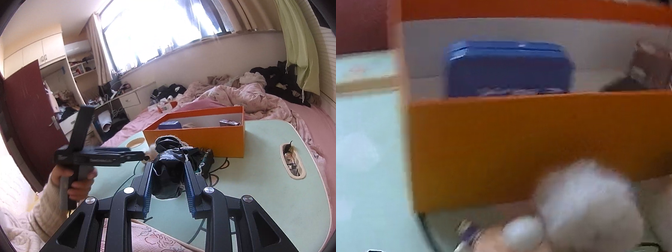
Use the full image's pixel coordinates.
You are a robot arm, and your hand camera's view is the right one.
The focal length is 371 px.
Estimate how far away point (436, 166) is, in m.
0.16
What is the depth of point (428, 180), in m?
0.16
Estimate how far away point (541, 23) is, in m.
0.26
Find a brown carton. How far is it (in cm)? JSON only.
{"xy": [668, 65], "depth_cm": 25.1}
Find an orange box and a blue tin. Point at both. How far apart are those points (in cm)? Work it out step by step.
Orange box: pixel (566, 132), depth: about 16.1 cm
Blue tin: pixel (509, 68), depth: about 18.1 cm
Gap in the image plane: about 4.2 cm
Depth gap = 18.1 - 16.1 = 2.0 cm
Distance = sqrt(gap in the image plane^2 + depth gap^2) = sqrt(4.2^2 + 2.0^2) = 4.7 cm
